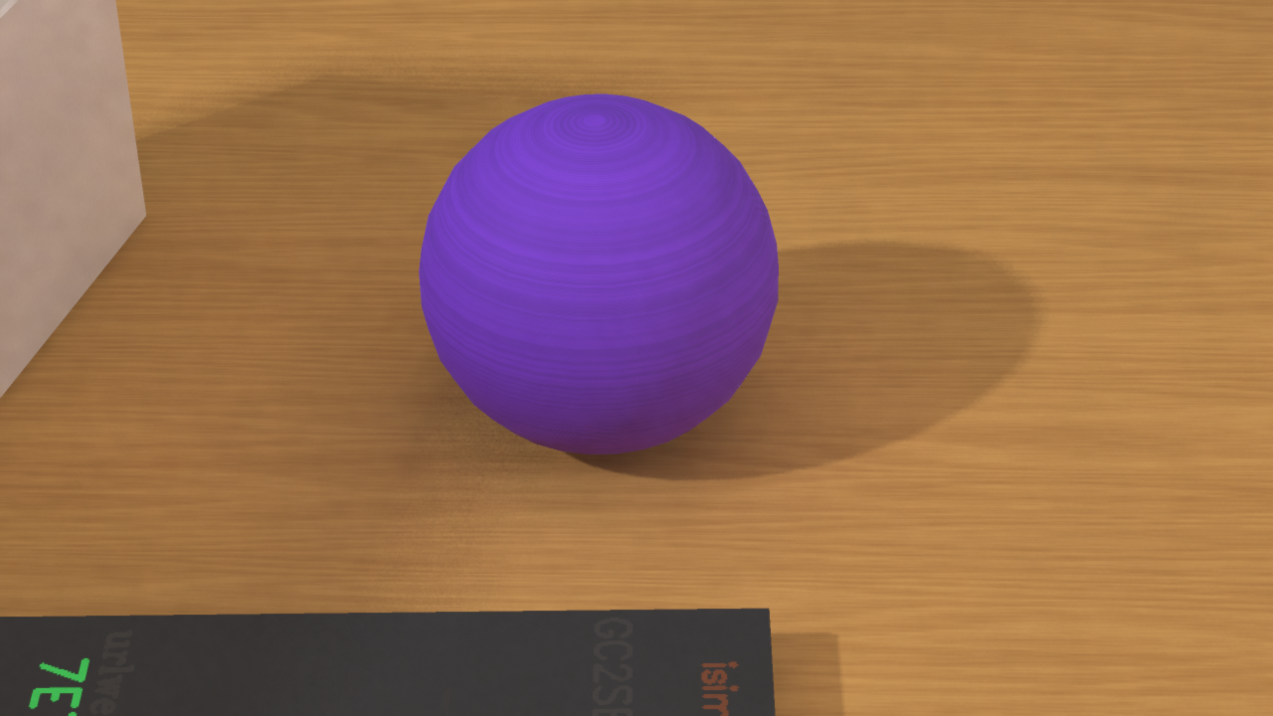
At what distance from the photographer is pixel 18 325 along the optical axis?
546 millimetres

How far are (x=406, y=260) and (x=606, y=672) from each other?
14.8cm

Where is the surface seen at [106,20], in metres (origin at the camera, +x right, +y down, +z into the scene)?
(-0.107, -0.068, 0.562)

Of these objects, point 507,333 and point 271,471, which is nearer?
point 507,333

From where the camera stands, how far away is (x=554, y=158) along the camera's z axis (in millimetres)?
490

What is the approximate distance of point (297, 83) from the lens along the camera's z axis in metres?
0.642

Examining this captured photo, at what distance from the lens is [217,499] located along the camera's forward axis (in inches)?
20.37

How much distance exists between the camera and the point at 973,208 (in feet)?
1.948

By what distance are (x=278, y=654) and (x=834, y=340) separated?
0.474ft

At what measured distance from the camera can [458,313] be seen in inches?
19.50

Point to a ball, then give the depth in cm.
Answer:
(599, 274), 48.3 cm

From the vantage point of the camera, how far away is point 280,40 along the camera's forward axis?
658mm

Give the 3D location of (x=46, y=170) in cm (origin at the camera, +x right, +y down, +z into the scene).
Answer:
(-11.6, -3.7, 54.7)

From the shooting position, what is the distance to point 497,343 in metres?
0.491

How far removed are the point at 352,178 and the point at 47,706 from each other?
183mm

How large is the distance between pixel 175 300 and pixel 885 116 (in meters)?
0.166

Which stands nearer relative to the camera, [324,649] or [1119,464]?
[324,649]
